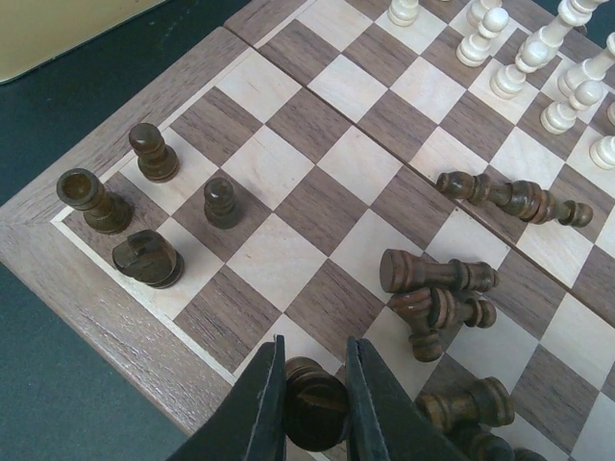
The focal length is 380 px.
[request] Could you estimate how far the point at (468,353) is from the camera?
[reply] 15.3 cm
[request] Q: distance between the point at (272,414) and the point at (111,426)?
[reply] 12.8 cm
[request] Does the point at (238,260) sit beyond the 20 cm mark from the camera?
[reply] no
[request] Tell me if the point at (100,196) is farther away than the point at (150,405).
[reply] no
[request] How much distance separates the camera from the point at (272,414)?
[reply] 6.0 cm
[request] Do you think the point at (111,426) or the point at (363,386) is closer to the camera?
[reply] the point at (363,386)
